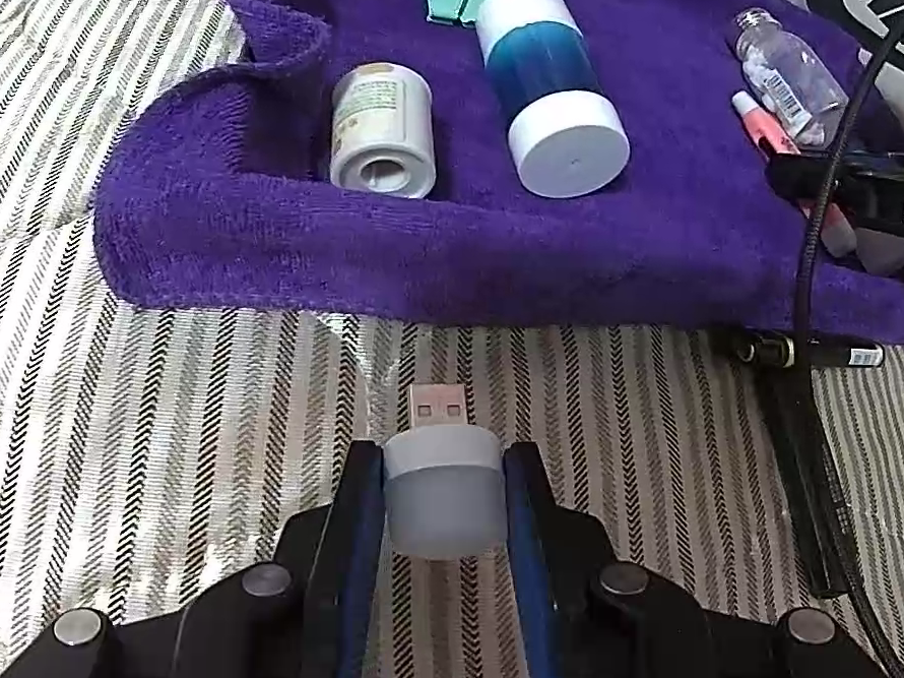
**Question:** Which is wider when you consider the real objects, the blue-and-white roll-on bottle or the white charger?
1: the white charger
2: the blue-and-white roll-on bottle
**Answer:** 2

**Question:** Determine if the purple towel at pixel (x=215, y=204) sits right or left of the white charger in the picture.
1: right
2: left
**Answer:** 2

**Question:** Can you tell me if the blue-and-white roll-on bottle is right or left of the purple towel at pixel (x=215, y=204) in this shot?
1: left
2: right
**Answer:** 2

